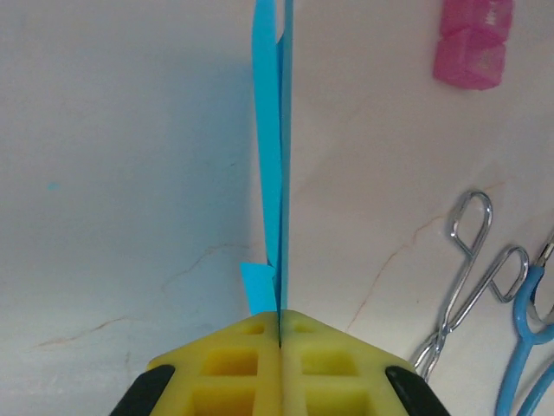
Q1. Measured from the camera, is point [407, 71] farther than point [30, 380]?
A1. Yes

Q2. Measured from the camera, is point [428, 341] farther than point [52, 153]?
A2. Yes

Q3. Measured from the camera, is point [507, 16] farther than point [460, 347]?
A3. No

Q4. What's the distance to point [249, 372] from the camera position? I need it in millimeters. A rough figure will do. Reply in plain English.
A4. It's about 72 mm away.

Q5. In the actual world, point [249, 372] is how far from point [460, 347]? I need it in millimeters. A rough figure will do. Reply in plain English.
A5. My estimate is 244 mm.

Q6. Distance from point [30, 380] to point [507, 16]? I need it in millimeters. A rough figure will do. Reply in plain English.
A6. Best guess: 329 mm.

